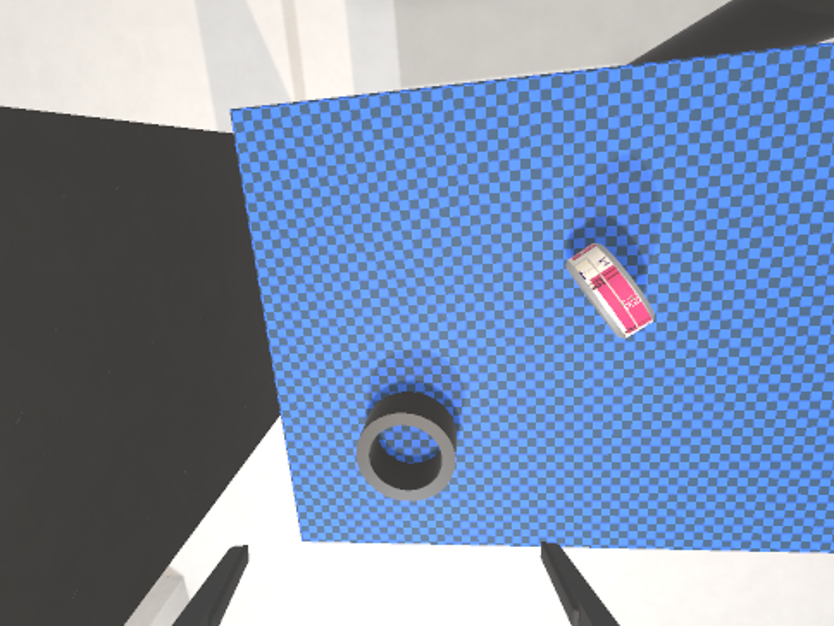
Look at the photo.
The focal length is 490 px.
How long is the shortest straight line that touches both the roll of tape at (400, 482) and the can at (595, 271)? roughly 188 millimetres
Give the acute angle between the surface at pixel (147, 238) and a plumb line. roughly 0°
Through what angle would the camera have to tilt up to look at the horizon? roughly 72°
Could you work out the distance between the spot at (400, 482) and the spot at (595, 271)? roughly 298 millimetres
